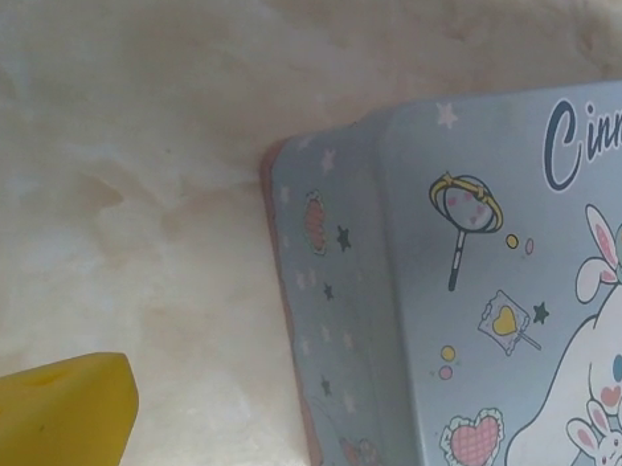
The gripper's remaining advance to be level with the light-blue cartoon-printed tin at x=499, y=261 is 36 mm.
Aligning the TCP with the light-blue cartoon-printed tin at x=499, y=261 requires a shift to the right.
